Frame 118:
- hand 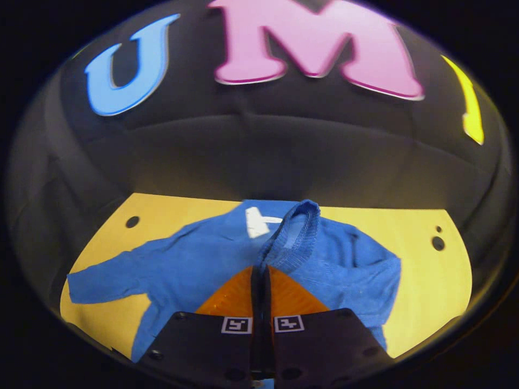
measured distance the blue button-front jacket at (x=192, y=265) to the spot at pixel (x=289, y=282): 25.5 cm
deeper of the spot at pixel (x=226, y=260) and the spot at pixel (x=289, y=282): the spot at pixel (x=226, y=260)
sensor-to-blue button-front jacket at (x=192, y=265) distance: 29.5 cm
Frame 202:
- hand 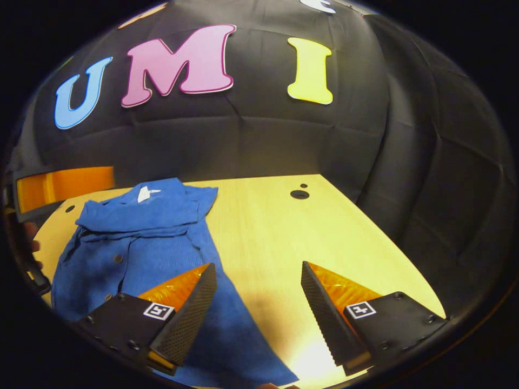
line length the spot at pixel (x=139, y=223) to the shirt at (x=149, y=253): 9.9 cm
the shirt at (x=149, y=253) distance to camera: 26.7 cm
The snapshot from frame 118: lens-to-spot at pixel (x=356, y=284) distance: 22.1 cm
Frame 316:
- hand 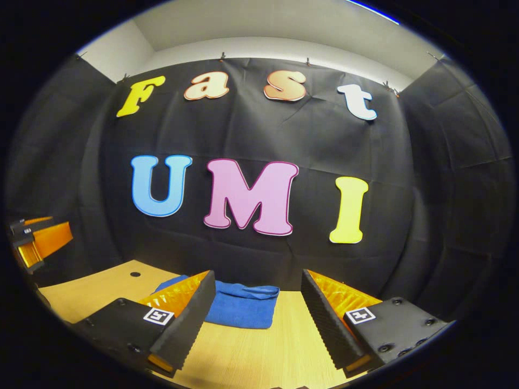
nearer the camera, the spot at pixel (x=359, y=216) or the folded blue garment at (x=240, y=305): the folded blue garment at (x=240, y=305)
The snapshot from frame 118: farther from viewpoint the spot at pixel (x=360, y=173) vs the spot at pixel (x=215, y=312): the spot at pixel (x=360, y=173)
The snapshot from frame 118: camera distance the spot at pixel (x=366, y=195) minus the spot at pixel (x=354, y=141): 9.4 cm
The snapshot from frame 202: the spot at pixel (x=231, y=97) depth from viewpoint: 41.5 cm
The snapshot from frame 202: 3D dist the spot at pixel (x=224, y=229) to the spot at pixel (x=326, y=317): 30.7 cm
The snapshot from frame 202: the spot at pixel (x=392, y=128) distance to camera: 52.6 cm
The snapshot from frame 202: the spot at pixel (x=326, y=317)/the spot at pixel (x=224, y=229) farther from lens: the spot at pixel (x=224, y=229)
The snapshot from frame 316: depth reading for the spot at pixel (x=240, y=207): 65.1 cm
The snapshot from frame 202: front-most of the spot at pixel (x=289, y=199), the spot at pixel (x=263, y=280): the spot at pixel (x=263, y=280)
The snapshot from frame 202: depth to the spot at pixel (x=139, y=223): 32.3 cm
